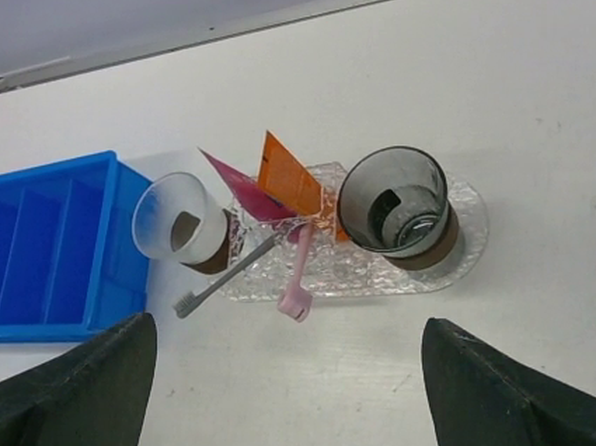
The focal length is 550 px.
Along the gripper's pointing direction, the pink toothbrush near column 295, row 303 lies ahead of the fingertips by 5.7 inches.
